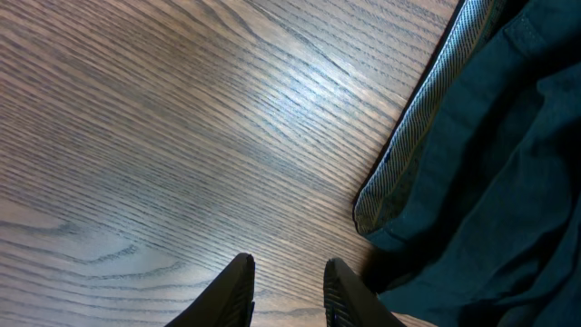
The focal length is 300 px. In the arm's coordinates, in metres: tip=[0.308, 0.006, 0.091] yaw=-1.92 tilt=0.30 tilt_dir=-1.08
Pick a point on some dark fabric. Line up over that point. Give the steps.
Dark fabric: at (497, 121)
Going straight down, the gripper lands at: (258, 180)
Error right in the image ≈ 0.162 m
Error up in the image ≈ 0.039 m
Image right, in the arm's axes = (cos(yaw), sin(yaw)) = (cos(-1.92), sin(-1.92)) = (-0.342, -0.940)
Image up, in the arm's axes = (-sin(yaw), cos(yaw)) = (0.940, -0.342)
Move = error right · image right + error up · image up = 0.162 · (-0.342, -0.940) + 0.039 · (0.940, -0.342) = (-0.019, -0.166) m
New position = tip + move = (0.308, 0.006) + (-0.019, -0.166) = (0.289, -0.160) m
Distance to move = √((-0.019)² + (-0.166)²) = 0.167 m
Lined up before moving (within 0.02 m)? 0.167 ≥ 0.02, so no
